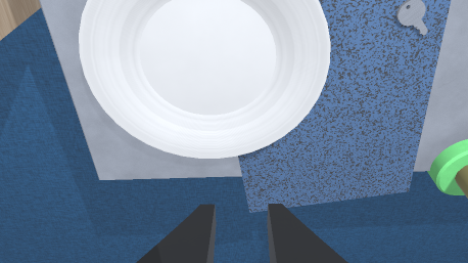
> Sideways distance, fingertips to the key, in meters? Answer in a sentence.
The horizontal offset in the image from the tool tip to the key is 0.166 m to the right.
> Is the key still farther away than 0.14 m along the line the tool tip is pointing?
yes
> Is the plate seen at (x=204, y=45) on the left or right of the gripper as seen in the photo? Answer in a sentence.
The side of the gripper that the plate is on is the left.
